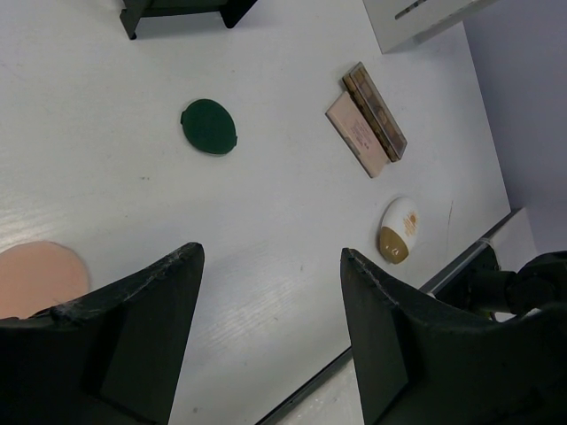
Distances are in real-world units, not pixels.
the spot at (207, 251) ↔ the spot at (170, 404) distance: 7.7 in.
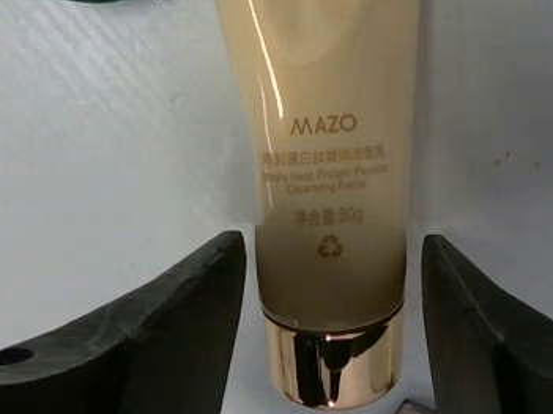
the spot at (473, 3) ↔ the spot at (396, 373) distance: 3.4 in.
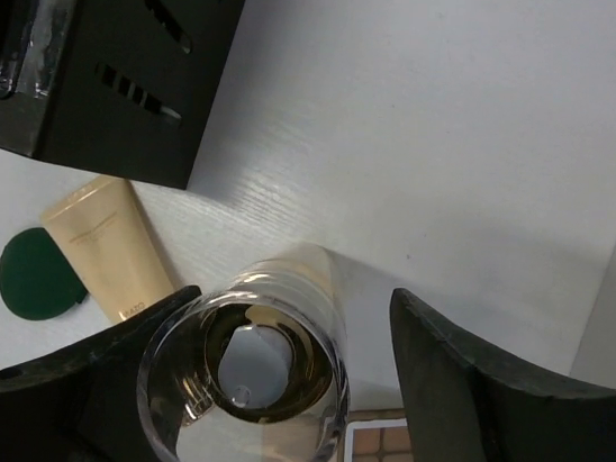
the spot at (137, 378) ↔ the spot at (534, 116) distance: 9.2 in.
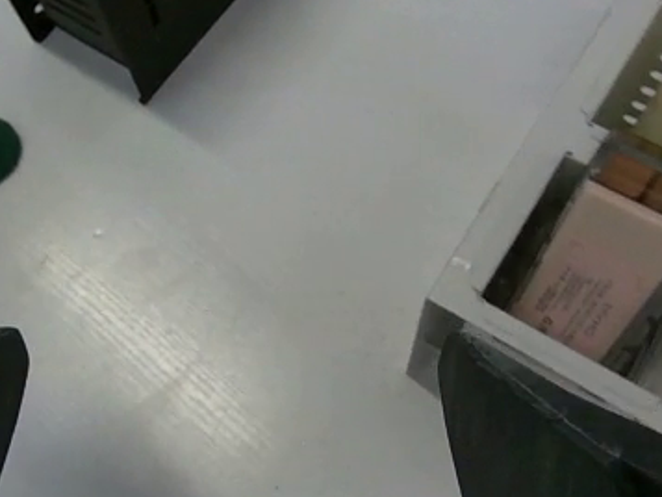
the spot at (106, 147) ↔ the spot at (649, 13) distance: 12.5 in.
